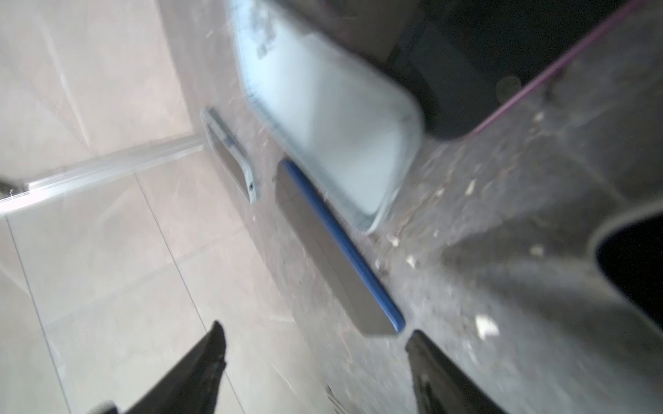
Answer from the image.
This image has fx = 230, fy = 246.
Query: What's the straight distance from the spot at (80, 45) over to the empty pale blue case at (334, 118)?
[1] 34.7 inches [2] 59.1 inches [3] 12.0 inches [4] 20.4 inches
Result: 4
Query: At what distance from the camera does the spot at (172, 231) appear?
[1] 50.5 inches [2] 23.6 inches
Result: 2
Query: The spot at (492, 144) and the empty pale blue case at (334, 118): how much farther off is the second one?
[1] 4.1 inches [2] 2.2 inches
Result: 2
